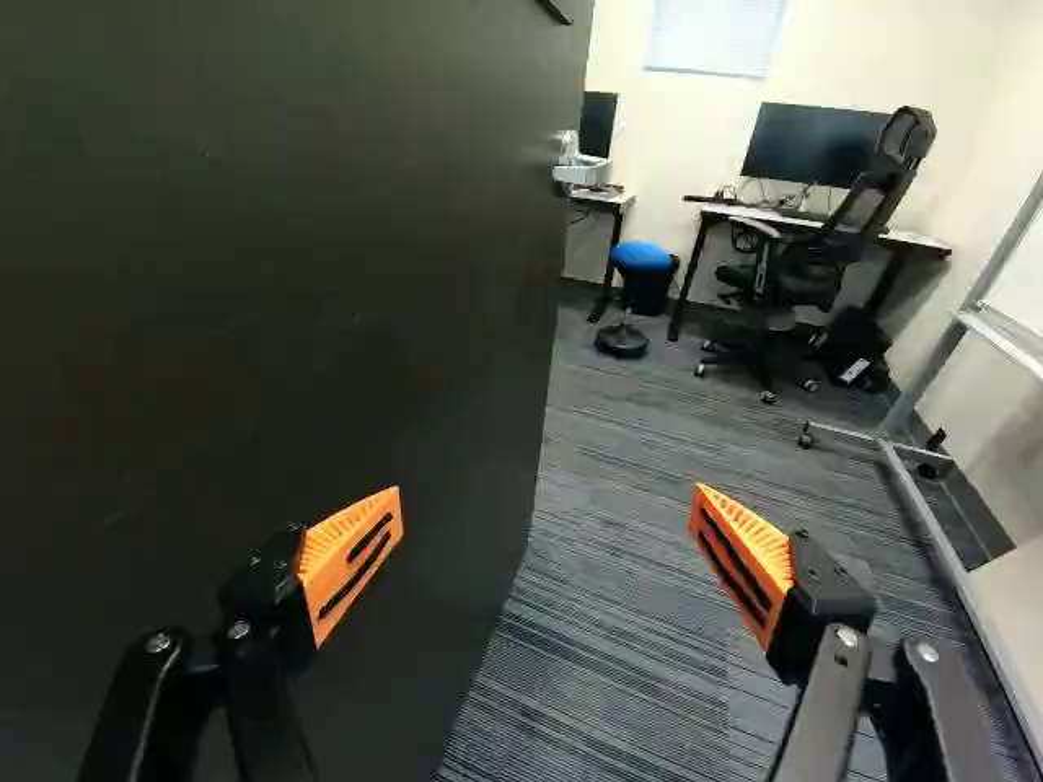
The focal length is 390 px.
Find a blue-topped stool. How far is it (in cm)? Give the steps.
Position in the image: (646, 267)
Opposite edges: (614, 353), (649, 243)
Size in the image = sqrt((649 - 614)**2 + (353 - 243)**2) = 115 px
Actual size ~ 61.9 cm
Depth = focal length * actual size / size in the image = 390 * 61.9 / 115 = 209.9 cm
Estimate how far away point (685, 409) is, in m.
1.91
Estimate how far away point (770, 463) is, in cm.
162.4
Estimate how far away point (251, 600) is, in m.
0.11
